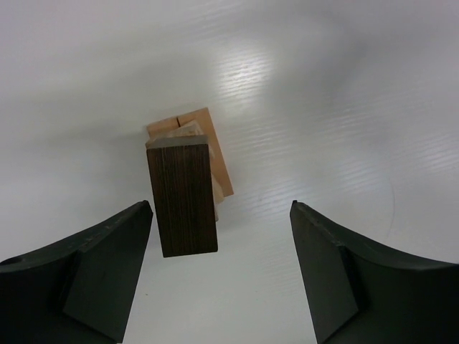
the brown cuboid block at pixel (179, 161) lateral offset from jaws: left: 18 millimetres
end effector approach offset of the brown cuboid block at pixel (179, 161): 8 millimetres
